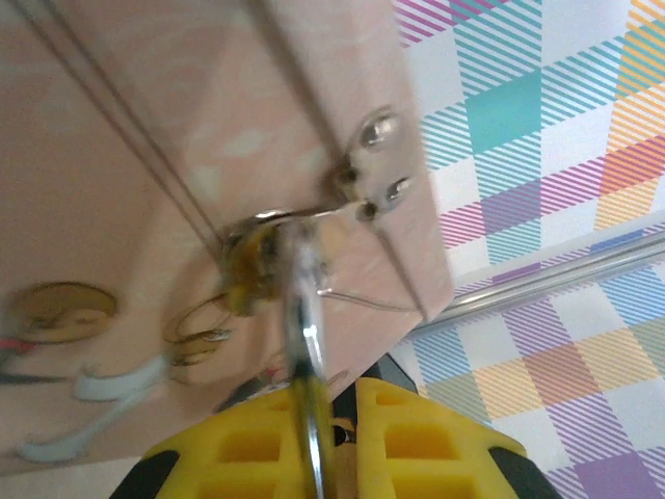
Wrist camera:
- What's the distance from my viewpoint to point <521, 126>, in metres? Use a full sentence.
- The estimated depth of point <521, 126> from the camera is 0.51 m.
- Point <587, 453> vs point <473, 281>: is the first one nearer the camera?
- yes
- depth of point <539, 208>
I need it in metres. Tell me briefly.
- The photo places point <539, 208> at a depth of 0.63 m.
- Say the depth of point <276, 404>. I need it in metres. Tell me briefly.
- The camera sees point <276, 404> at a depth of 0.08 m.
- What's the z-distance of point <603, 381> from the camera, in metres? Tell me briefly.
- The z-distance from the camera to point <603, 381> is 0.64 m.
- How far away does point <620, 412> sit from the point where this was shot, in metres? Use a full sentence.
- From where the picture was taken, point <620, 412> is about 0.61 m away.
